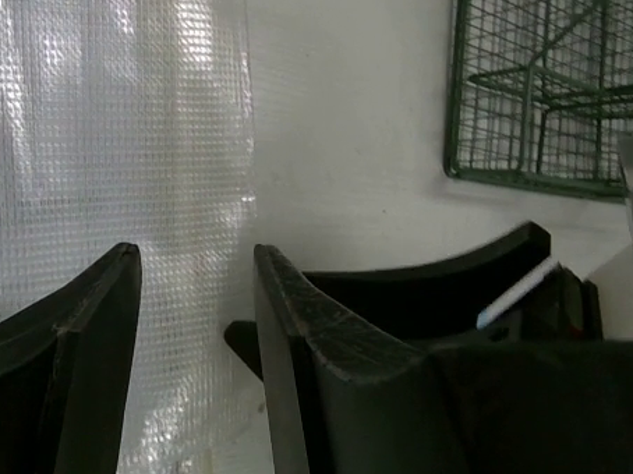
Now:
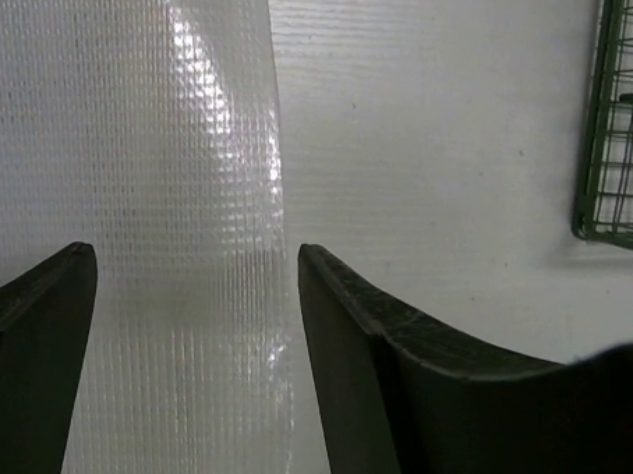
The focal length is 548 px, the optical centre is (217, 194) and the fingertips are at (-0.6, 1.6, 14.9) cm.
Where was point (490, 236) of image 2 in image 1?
[393, 165]
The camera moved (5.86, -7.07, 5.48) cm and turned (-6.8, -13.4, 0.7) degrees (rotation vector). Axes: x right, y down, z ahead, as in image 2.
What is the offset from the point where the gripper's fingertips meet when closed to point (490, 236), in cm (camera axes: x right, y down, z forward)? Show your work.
Match in image 1: (393, 165)
Lens distortion: small
Corrected for the turn = (393, 165) rotated by (6.8, 13.4, -0.7) degrees = (552, 88)
Shift in y = 88 - 236 = -148 px
Pixels from centre = 88 - 194 = -106 px
Depth = (focal length * move down - pixels from centre * move ahead) / shift = (548 * (-7.07) - (-106) * 5.48) / (-148) = (-3874.36 - (-580.88)) / (-148) = -3293.48 / (-148) = 22.3 cm
Right of the camera = (x - centre x) * depth / focal length = (490 - 217) * 22.3 / 548 = 11.1 cm
Down from the camera = (y - centre y) * depth / focal length = (236 - 194) * 22.3 / 548 = 1.7 cm
Offset = (right, down, depth) - fingertips = (11.1, 1.7, 22.3) - (-0.6, 1.6, 14.9) = (11.7, 0.1, 7.4) cm
Between the fingers? no
